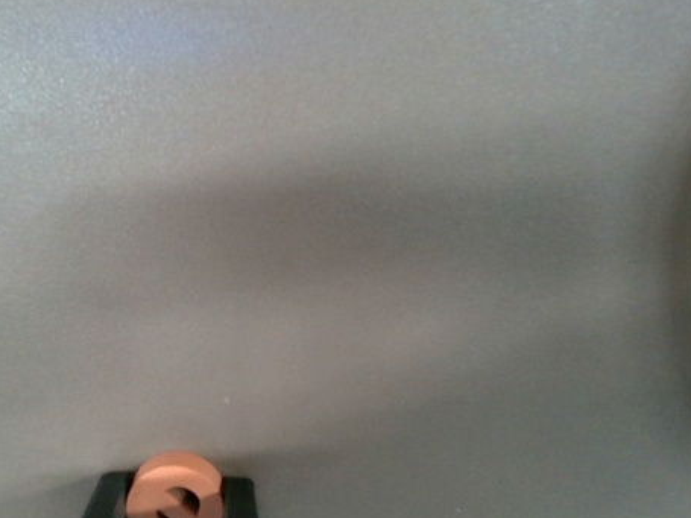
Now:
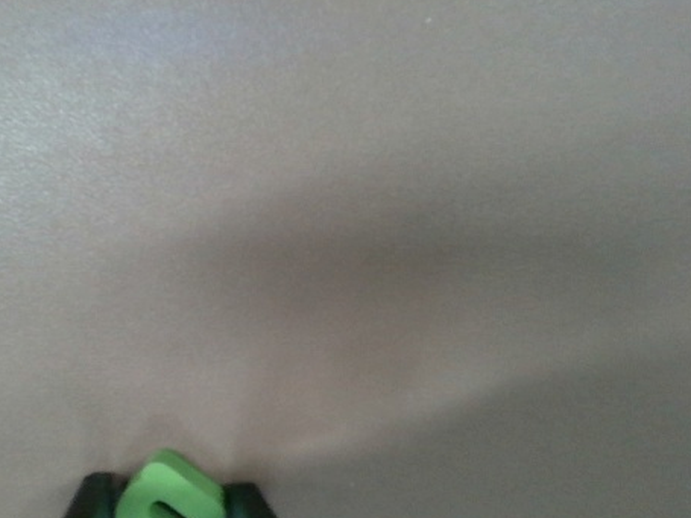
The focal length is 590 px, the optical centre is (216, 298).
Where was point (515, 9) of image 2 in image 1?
[301, 405]
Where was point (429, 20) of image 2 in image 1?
[229, 400]
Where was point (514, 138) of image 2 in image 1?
[289, 498]
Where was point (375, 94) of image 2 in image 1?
[179, 449]
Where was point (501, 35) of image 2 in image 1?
[288, 422]
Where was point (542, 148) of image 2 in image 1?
[311, 508]
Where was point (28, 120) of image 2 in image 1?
out of view
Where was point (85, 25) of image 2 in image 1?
out of view
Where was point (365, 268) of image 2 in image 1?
out of view
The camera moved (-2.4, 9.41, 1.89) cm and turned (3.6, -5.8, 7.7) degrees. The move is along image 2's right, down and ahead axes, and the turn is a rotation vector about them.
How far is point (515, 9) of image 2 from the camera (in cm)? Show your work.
In image 1: (301, 405)
Lens distortion: small
Corrected for the turn = (301, 405) rotated by (-3.6, 5.8, -7.7) degrees = (381, 429)
Parallax in y = 429 - 9 = 420 px
Pixels from centre = 429 - 298 = 131 px
Depth = (focal length · move down - pixels from centre · move ahead) / parallax = (590 · 9.41 - 131 · 1.89) / 420 = (5551.9 - 247.59) / 420 = 5304.31 / 420 = 12.6 cm
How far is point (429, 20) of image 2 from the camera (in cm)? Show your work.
In image 1: (229, 400)
Lens distortion: small
Corrected for the turn = (229, 400) rotated by (-3.6, 5.8, -7.7) degrees = (306, 433)
Parallax in y = 433 - 20 = 413 px
Pixels from centre = 433 - 298 = 135 px
Depth = (focal length · move down - pixels from centre · move ahead) / parallax = (590 · 9.41 - 135 · 1.89) / 413 = (5551.9 - 255.15) / 413 = 5296.75 / 413 = 12.8 cm
